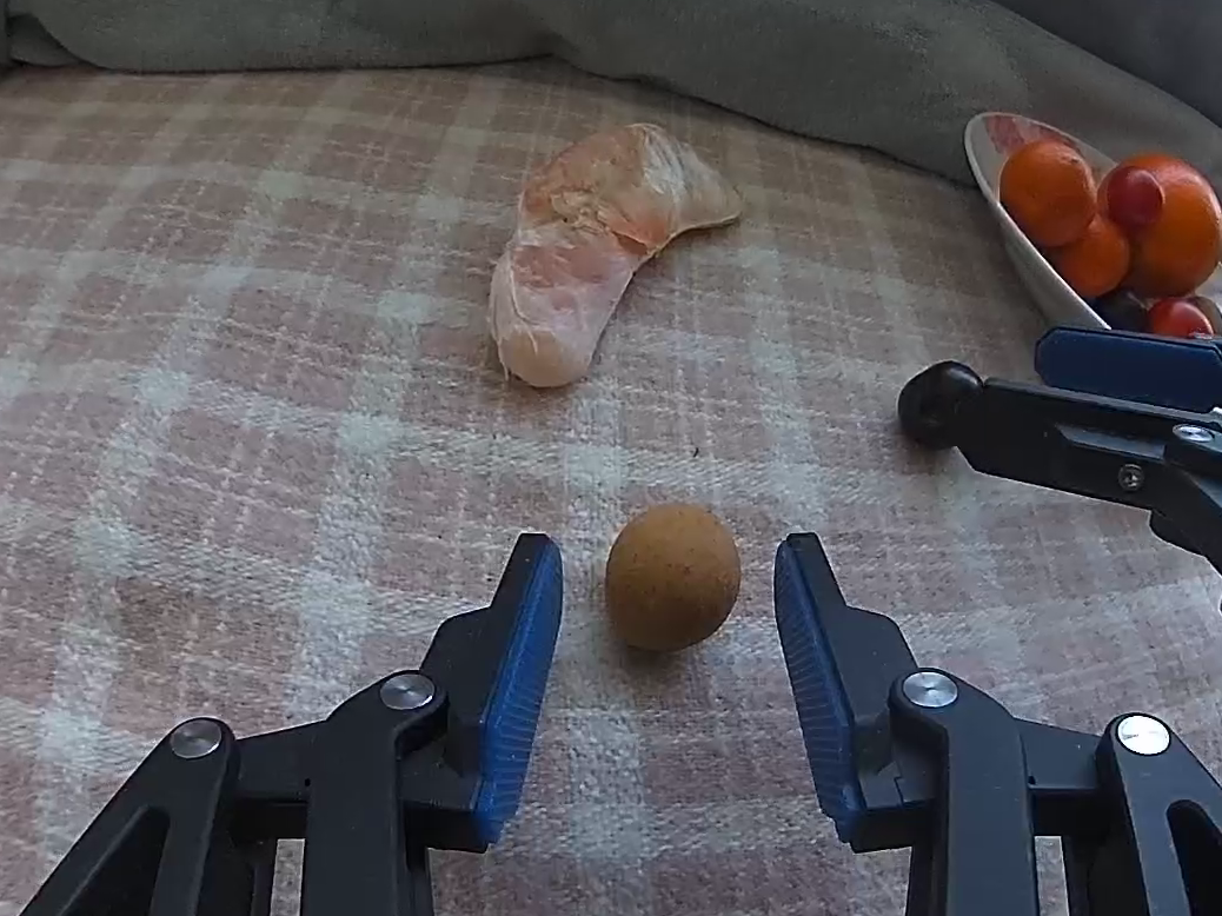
Range to the small brown round fruit located at (672, 577) (mm)? Roughly is fine. Answer: About 122 mm.
width of the small brown round fruit located at (672, 577) (mm)? Roughly is fine. Answer: About 25 mm.
Checking: how far is the small brown round fruit located at (672, 577) from the pink-and-white checked blanket located at (153, 409) (mm)? Roughly is fine. Answer: About 114 mm.
